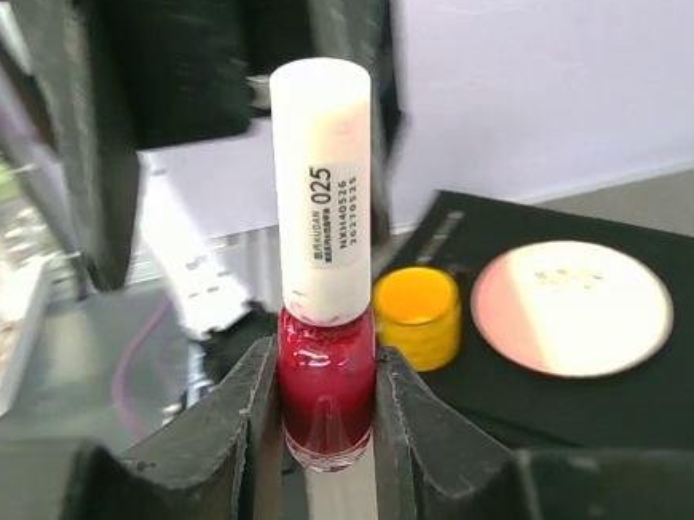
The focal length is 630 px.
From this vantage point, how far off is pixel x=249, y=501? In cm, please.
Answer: I'd say 8.3 cm.
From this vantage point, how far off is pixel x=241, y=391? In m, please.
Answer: It's roughly 0.106 m from the lens.
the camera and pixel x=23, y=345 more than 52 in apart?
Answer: no
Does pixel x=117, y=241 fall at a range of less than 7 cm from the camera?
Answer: no
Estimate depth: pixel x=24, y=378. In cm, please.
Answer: 79.1 cm from the camera.
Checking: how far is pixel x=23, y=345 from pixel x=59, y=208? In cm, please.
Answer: roughly 19.1 cm
